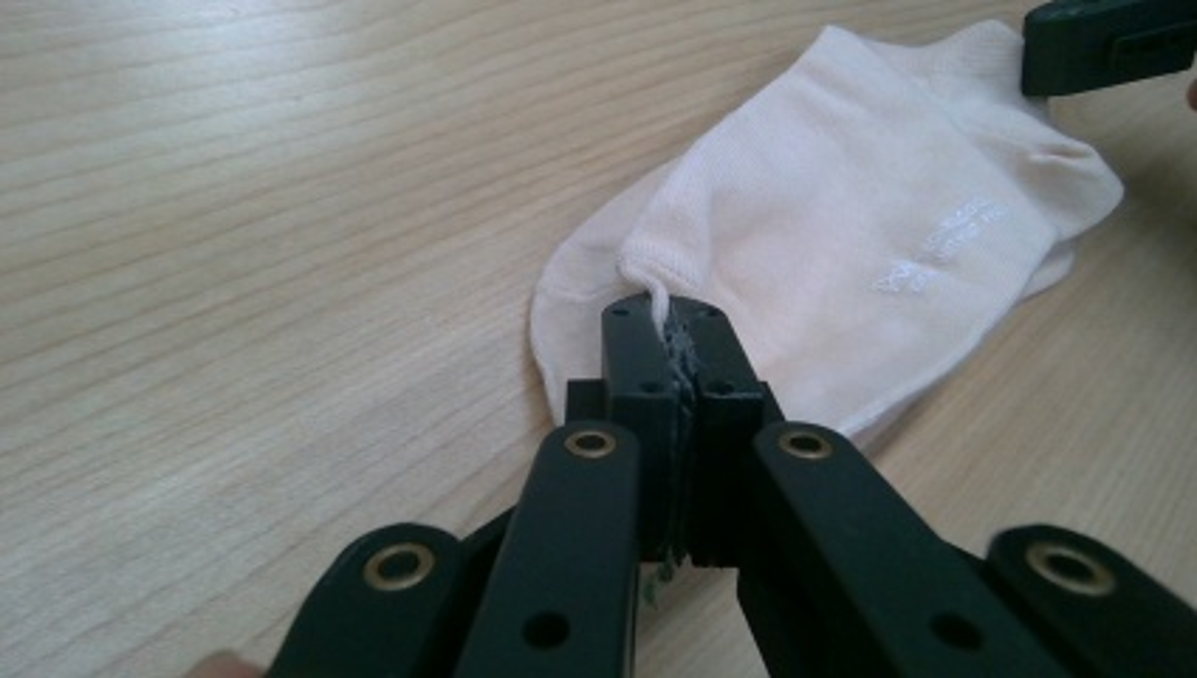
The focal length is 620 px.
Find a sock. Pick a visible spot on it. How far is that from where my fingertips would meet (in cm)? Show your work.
Where the fingertips would meet: pixel (651, 380), depth ≈ 11.4 cm
Sock: pixel (879, 204), depth ≈ 15.6 cm
Forward = object depth − fingertip depth = 15.6 − 11.4 = 4.2 cm
Right of the fingertips ≈ 6.2 cm
Down from the fingertips ≈ -4.2 cm
Straight-line distance = √(forward² + right² + down²) = √(4.2² + 6.2² + (-4.2)²) = 8.6 cm
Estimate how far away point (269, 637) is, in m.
0.086
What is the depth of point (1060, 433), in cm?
15.3
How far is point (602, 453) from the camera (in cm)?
7.1
